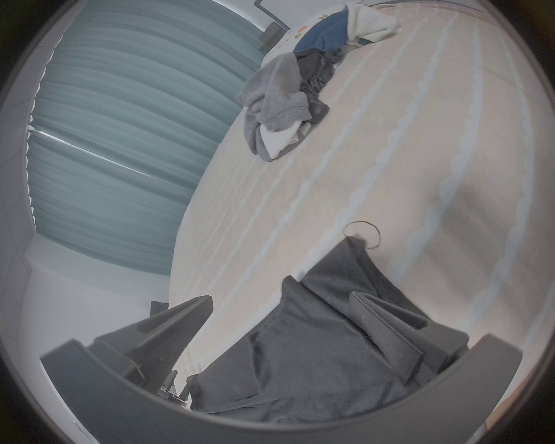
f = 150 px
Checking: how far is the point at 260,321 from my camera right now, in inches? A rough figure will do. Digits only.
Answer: 8
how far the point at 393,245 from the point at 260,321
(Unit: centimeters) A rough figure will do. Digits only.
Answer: 21
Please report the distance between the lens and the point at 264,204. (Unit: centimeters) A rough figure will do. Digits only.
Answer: 29
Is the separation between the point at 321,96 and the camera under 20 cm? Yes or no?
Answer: No
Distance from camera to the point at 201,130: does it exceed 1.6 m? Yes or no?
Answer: No
